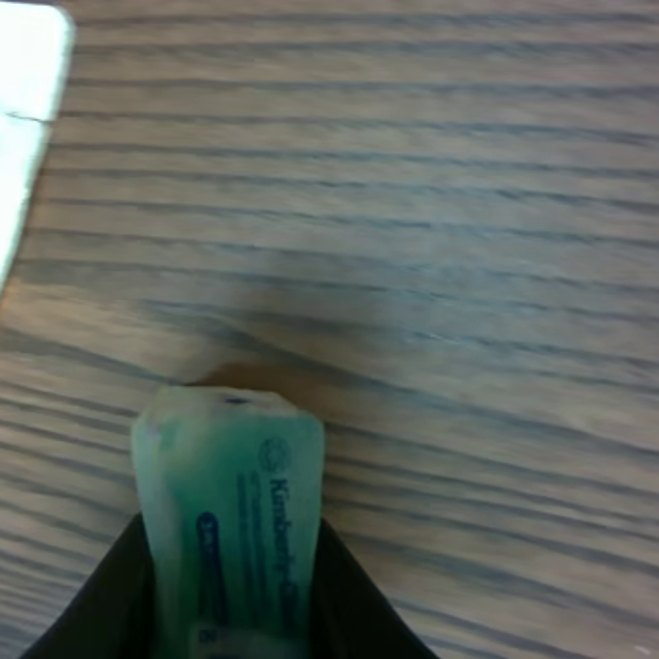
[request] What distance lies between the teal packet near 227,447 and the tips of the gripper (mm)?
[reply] Straight-line range from the fingertips to the teal packet near 227,447: 29 millimetres.
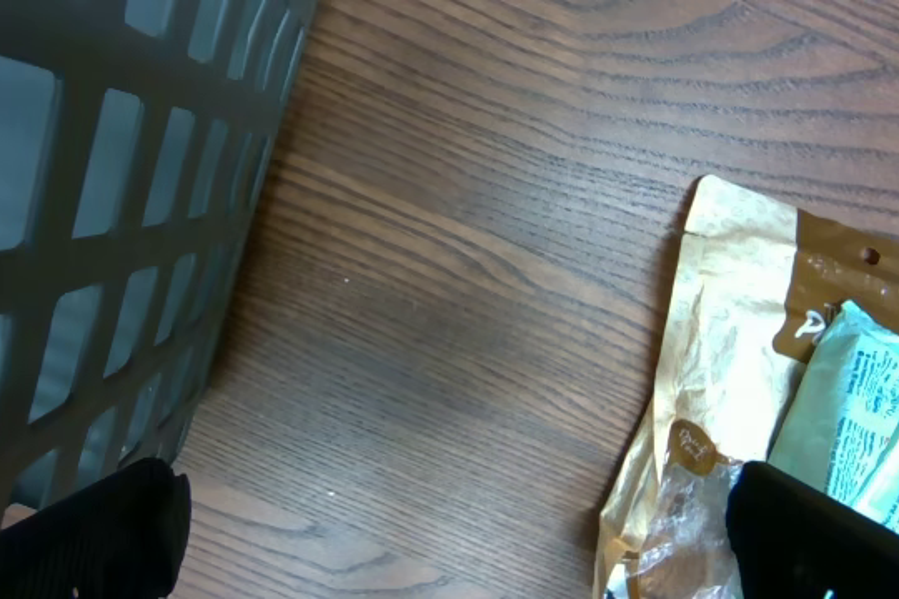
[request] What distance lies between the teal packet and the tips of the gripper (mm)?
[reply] Straight-line range from the fingertips to the teal packet: 184 millimetres.
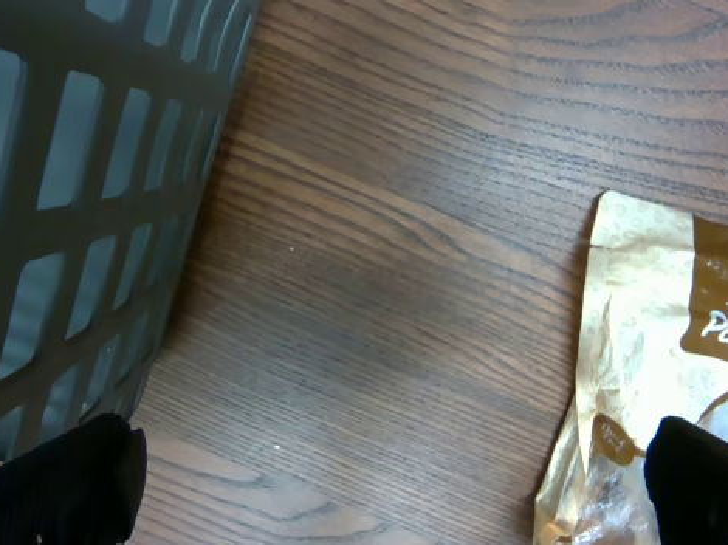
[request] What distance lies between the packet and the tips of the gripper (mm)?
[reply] Straight-line range from the fingertips to the packet: 207 millimetres.
